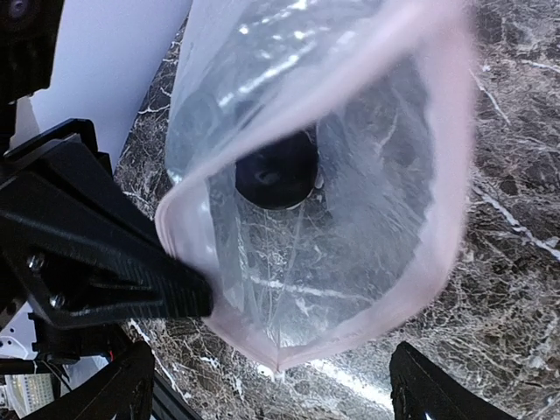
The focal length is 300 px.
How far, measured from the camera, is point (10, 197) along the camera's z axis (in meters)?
0.070

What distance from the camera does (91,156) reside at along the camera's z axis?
0.315 feet

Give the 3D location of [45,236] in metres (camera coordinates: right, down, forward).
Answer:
(-0.068, 0.008, 0.072)

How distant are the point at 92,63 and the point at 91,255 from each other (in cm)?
56.0

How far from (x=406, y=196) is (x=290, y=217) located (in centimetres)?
11.4

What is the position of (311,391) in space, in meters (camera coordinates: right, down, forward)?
(0.037, 0.171, 0.246)

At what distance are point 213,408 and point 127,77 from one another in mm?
590

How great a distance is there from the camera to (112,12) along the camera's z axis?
0.446 meters

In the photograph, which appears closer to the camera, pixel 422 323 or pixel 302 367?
pixel 422 323

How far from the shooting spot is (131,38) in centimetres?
49.0

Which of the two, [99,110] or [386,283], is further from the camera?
[99,110]

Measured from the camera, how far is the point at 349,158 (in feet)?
0.896

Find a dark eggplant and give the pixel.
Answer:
(276, 171)

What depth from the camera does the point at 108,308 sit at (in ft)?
0.302

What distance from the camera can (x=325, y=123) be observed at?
0.953 ft

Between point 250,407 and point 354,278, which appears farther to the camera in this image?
point 250,407

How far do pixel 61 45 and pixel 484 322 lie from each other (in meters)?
0.711

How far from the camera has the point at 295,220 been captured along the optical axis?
0.293 m
